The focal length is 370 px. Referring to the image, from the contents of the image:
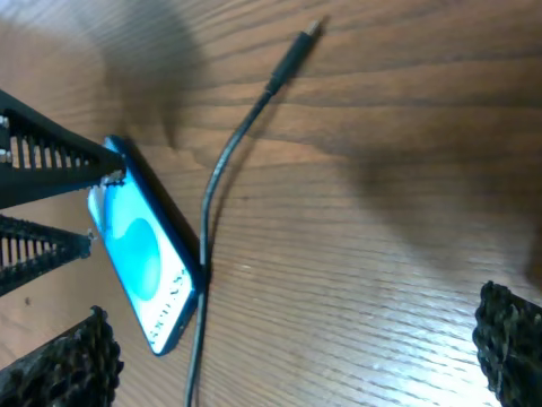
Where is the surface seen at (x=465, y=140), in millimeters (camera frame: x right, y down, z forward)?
(66, -21, 121)

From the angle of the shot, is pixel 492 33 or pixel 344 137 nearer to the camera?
pixel 492 33

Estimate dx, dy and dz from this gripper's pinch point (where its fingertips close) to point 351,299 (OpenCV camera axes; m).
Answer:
(0.030, 0.005, 0.054)

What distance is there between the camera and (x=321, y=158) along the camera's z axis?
0.161m

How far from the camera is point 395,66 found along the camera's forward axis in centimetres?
13.8

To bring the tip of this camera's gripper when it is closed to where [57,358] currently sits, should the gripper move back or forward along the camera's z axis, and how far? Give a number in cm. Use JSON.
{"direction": "back", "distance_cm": 1.7}

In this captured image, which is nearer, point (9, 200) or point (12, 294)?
point (9, 200)

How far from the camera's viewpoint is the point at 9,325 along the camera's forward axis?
0.517 m

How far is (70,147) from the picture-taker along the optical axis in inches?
7.89

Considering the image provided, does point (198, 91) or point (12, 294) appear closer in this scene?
point (198, 91)

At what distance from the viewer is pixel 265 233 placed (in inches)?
7.22

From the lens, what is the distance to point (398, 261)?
136mm

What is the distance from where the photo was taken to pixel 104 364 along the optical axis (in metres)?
0.096

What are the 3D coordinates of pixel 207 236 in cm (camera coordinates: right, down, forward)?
(-3.6, 1.9, 21.3)

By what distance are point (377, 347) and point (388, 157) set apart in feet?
0.242

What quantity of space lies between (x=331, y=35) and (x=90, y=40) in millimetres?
275

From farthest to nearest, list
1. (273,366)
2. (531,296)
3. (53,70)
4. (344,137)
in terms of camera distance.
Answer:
(53,70), (273,366), (344,137), (531,296)

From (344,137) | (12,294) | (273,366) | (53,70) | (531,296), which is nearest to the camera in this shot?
(531,296)

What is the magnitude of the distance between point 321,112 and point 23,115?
5.79 inches

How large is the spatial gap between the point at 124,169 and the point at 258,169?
0.085 meters

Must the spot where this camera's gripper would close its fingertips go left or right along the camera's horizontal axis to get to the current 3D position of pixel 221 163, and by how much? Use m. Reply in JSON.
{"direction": "left", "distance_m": 0.029}

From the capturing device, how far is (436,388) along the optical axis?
0.126 m

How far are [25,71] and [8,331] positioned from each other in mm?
354

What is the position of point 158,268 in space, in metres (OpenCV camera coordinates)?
(-0.070, 0.040, 0.231)

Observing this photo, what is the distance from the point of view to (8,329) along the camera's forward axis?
516mm

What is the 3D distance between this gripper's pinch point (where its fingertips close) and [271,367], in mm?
96

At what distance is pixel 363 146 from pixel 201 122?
111 mm
